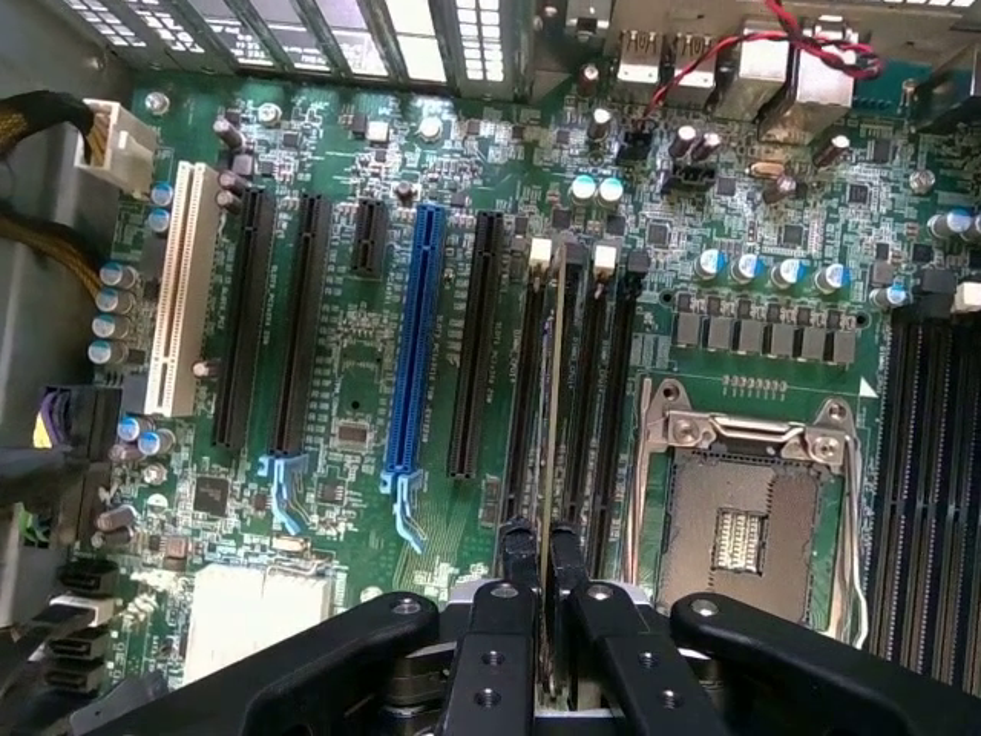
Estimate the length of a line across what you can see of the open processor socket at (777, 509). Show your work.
Actual span: about 6.2 cm
Edges: (667, 515), (857, 506)
Apparent span = sqrt((857 - 667)^2 + (515 - 506)^2) = 190 px
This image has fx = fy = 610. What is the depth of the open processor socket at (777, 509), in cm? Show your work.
Depth = focal length * actual span / apparent span = 610 * 6.2 / 190 = 19.9 cm
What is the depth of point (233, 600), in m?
0.200
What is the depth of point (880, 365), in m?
0.203
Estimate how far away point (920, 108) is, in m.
0.205
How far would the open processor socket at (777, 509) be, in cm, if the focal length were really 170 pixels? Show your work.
Depth = focal length * actual span / apparent span = 170 * 6.2 / 190 = 5.5 cm
